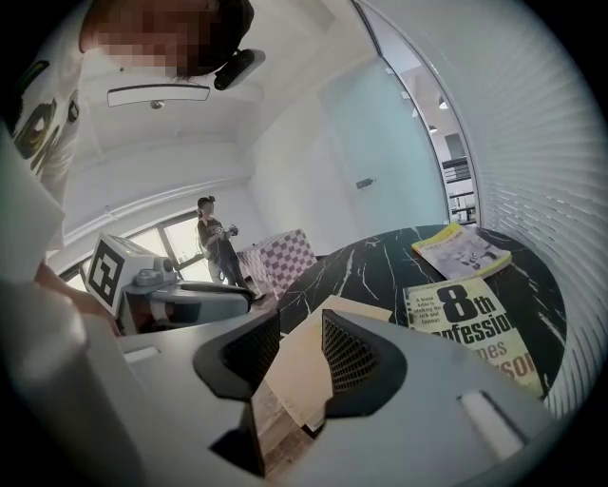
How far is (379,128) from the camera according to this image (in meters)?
1.208

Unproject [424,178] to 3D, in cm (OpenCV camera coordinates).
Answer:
(121.8, -63.0, 114.8)

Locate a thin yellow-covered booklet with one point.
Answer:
(460, 250)

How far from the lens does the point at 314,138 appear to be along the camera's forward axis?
170.2 centimetres

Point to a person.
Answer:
[214, 243]

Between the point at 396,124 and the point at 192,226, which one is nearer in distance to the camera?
the point at 396,124

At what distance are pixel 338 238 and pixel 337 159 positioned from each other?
1098 millimetres

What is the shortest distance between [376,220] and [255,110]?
296.7 cm

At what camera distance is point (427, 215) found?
4.123 ft

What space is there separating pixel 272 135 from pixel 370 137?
166.1 cm

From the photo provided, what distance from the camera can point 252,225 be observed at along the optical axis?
3.078 metres

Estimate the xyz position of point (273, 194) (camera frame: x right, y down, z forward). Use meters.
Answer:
(-0.619, -0.867, 2.627)

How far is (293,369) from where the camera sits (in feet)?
0.605

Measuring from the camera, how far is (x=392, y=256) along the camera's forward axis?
46.1 cm

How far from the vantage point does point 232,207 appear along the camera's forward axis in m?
2.808

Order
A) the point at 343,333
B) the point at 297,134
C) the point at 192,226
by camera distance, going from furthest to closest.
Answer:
the point at 192,226
the point at 297,134
the point at 343,333

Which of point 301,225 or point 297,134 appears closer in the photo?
point 297,134

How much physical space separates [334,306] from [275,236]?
5.679 feet

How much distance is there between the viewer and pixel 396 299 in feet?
0.939
